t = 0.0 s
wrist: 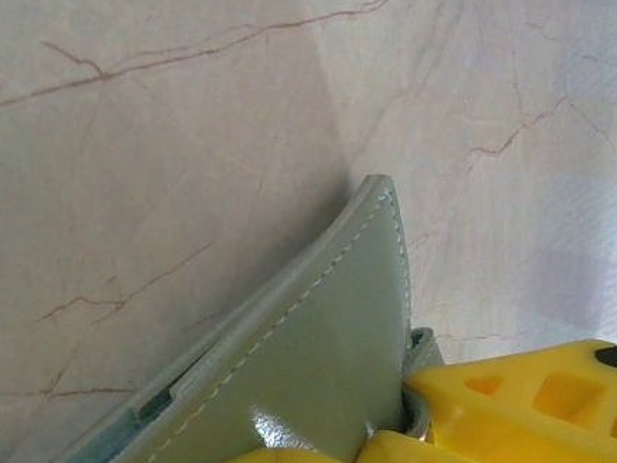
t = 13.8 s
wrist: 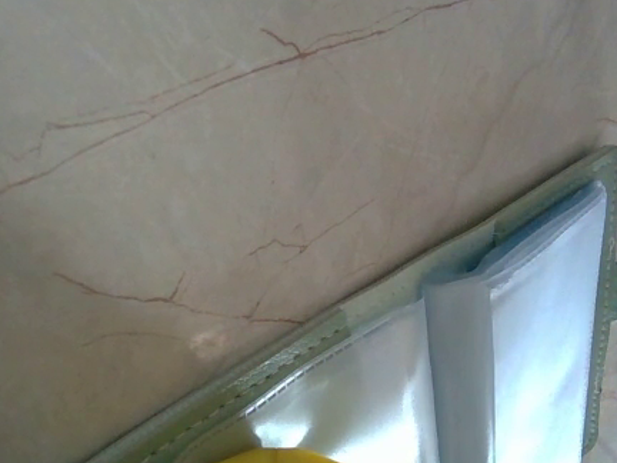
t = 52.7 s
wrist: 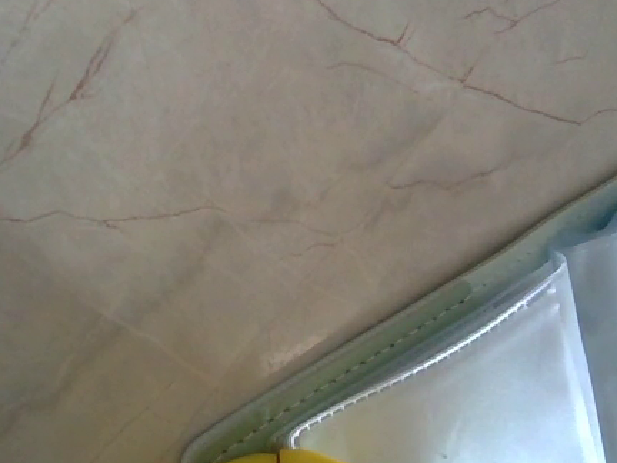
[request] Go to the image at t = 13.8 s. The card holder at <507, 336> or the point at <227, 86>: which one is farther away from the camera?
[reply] card holder at <507, 336>
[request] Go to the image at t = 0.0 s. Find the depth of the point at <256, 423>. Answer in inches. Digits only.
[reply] 3.2
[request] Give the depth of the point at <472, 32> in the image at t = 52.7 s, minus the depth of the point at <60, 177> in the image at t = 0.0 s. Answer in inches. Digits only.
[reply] 1.3
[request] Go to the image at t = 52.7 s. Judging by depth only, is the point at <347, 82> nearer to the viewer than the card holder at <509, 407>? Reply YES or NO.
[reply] YES.
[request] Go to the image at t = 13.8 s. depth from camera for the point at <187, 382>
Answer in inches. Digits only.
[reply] 3.2
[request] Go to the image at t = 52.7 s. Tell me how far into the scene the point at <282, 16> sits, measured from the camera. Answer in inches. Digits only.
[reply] 3.2
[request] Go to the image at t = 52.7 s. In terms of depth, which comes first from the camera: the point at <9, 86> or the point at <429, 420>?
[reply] point at <9, 86>
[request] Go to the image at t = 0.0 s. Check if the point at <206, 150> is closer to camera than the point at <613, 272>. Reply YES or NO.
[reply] YES.
